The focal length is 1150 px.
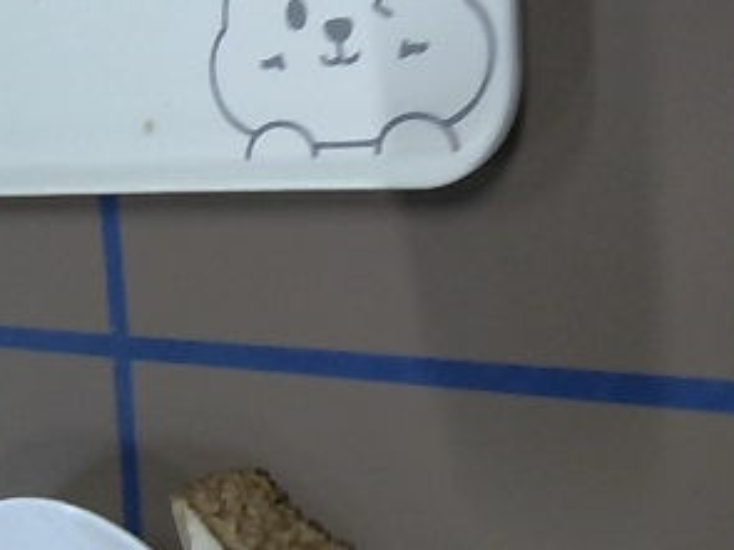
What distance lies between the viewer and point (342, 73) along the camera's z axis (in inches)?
15.48

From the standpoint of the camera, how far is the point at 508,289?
1.210 ft

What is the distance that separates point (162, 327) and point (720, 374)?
220 millimetres

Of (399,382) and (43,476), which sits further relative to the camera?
(43,476)

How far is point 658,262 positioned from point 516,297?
0.05 meters

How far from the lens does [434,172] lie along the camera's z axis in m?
0.37

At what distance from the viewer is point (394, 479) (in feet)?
1.31

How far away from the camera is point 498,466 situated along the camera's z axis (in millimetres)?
378

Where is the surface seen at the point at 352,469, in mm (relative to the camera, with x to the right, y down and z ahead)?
(-5, 70, 411)

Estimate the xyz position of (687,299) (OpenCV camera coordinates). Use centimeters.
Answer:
(9.4, 0.7, 33.7)

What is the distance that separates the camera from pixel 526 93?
35.9 cm

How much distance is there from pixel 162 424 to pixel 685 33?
252 millimetres

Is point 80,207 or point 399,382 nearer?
point 399,382

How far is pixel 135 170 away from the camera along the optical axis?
0.45 metres

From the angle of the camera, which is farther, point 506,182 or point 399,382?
point 399,382

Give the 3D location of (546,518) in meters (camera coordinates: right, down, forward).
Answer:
(0.058, 0.079, 0.370)

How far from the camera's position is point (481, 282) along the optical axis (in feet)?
1.23

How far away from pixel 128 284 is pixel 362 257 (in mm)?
115

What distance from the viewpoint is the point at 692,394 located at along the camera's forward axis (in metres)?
0.34

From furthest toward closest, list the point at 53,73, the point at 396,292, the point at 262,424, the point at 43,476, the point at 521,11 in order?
the point at 43,476, the point at 53,73, the point at 262,424, the point at 396,292, the point at 521,11

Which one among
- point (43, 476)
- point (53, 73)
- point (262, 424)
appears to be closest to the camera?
point (262, 424)

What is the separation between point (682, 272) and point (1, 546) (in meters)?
0.31
